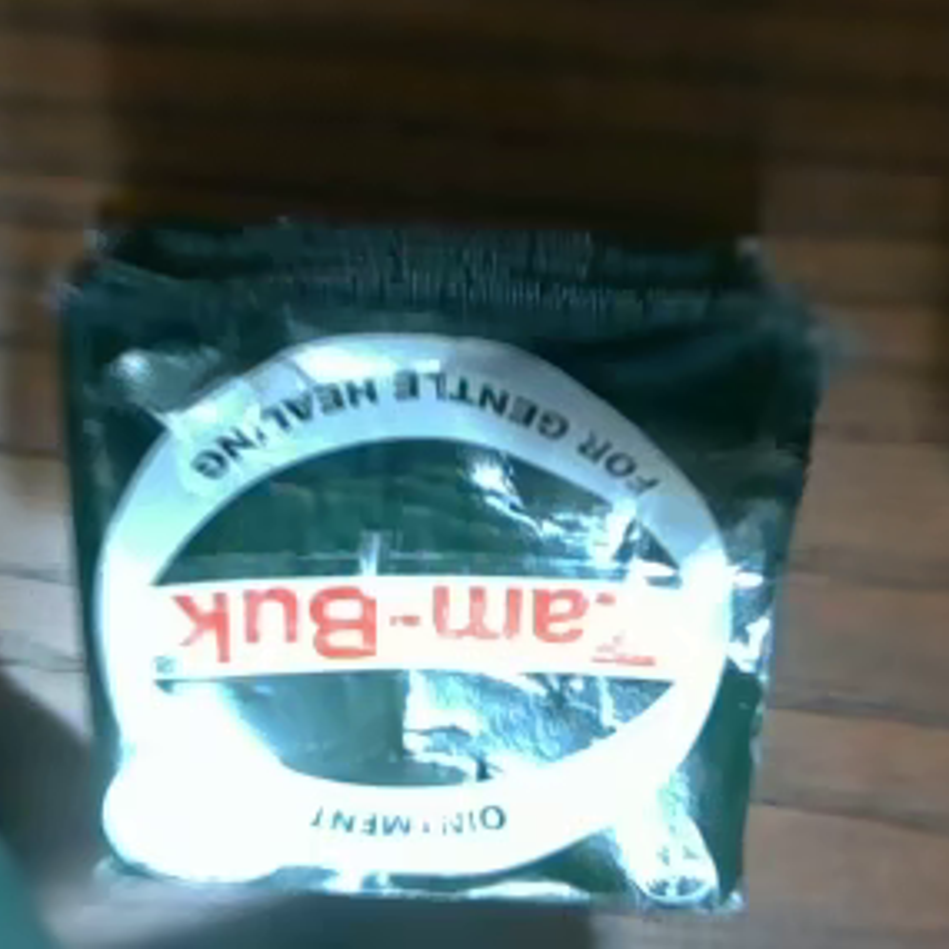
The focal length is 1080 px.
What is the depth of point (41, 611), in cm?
12.7
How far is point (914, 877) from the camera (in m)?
0.135
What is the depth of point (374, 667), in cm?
9.8
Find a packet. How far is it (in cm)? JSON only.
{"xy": [444, 437], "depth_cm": 9.2}
